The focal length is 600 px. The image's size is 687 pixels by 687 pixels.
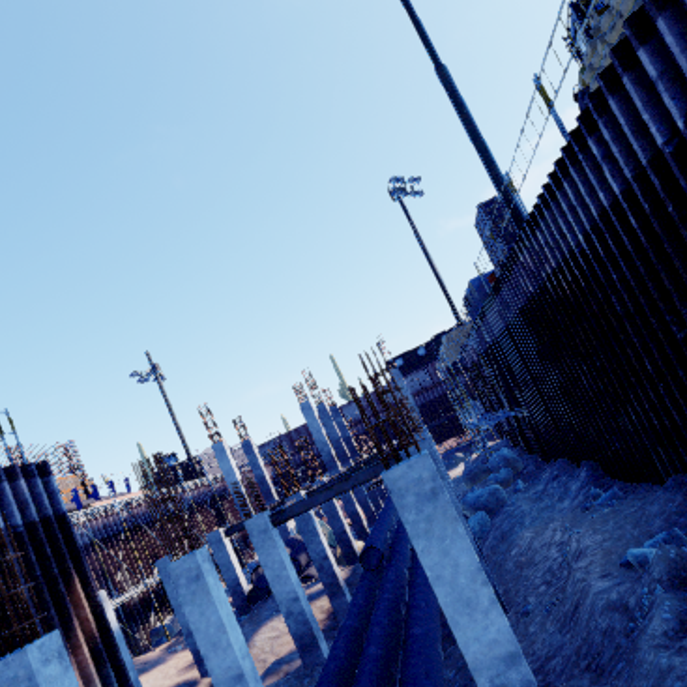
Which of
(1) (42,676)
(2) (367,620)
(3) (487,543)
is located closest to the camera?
(1) (42,676)

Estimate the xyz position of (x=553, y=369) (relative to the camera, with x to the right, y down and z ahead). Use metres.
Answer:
(5.79, 0.71, 15.58)

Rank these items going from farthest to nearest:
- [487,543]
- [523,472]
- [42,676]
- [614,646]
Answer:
[523,472], [487,543], [42,676], [614,646]

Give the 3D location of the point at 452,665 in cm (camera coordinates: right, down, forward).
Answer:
(241, 683, 1263)

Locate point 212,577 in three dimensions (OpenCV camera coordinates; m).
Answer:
(-2.45, 4.64, 12.54)

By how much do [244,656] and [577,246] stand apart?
10076 millimetres

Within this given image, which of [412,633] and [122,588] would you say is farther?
[122,588]

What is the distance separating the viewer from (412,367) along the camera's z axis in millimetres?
69010

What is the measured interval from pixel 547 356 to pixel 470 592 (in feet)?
33.0

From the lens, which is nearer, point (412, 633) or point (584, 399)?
point (412, 633)

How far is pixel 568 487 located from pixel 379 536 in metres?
5.99

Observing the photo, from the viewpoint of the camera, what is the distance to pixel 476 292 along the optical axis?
25.9 meters

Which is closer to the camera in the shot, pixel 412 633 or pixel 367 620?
pixel 412 633

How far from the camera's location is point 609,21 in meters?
7.76

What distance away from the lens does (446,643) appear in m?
15.4

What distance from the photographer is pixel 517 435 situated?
90.2 feet

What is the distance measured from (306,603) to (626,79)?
606 inches

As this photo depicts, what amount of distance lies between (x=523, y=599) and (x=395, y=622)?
2.62 m

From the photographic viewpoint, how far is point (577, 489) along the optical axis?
1562 cm

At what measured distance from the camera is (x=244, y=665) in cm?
1207

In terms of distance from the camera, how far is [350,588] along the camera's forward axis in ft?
77.6

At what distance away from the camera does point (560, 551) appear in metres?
11.7

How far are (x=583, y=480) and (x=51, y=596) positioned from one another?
12.6m
